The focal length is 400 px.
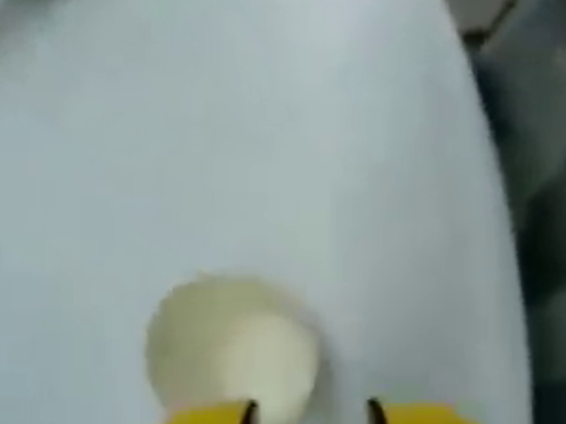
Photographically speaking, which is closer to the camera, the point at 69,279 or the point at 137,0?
the point at 69,279

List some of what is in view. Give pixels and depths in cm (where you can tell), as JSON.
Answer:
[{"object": "white table", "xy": [129, 144], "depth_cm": 35.0}, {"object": "cream paper cup", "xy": [235, 354]}]

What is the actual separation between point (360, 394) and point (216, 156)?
0.21 m

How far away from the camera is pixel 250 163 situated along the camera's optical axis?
1.037 ft

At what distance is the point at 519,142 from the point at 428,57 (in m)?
0.11

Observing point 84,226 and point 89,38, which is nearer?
point 84,226

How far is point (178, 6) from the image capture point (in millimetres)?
428

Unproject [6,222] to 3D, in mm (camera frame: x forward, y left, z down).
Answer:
(348, 288, 8)

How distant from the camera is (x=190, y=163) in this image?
1.074 feet

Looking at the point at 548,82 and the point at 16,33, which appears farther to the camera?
the point at 16,33

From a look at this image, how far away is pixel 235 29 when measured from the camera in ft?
1.27

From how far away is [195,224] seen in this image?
30.3 centimetres

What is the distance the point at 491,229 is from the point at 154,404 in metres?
0.27

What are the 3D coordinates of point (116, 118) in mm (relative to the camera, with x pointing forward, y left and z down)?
(368, 165, -93)

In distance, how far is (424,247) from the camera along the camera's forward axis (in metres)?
0.27

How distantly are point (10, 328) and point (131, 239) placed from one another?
0.15 m

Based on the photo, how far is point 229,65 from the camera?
1.201 feet

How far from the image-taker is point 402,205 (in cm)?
28.0
